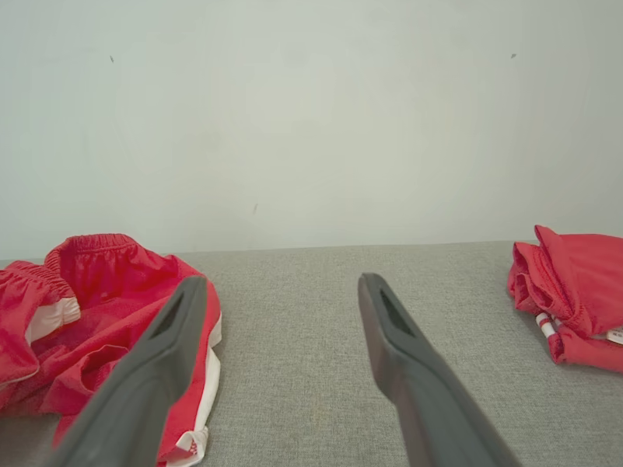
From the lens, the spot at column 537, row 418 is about 22.2 cm away.
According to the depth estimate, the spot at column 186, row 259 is 46.0 cm from the camera.
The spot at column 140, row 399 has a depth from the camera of 6.9 cm.
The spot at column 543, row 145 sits 56.7 cm from the camera.
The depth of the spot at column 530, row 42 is 51.7 cm.
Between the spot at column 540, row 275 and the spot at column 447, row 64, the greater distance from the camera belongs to the spot at column 447, row 64.
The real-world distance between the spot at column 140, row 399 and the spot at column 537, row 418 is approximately 23.7 cm.
